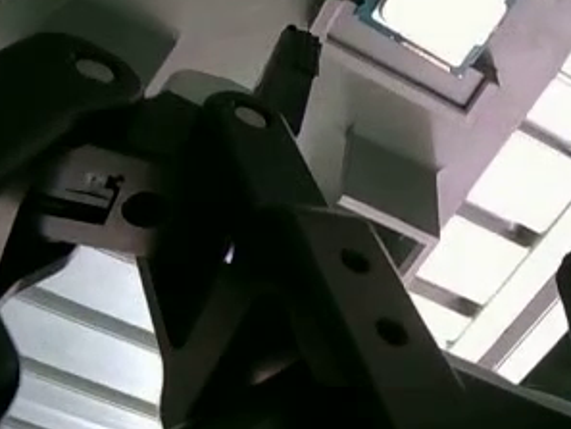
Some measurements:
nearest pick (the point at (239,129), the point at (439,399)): the point at (439,399)
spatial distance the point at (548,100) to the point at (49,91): 186 mm
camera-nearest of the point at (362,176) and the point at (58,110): the point at (58,110)
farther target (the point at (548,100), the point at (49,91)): the point at (548,100)
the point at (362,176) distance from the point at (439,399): 162 mm
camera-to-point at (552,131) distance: 250 mm
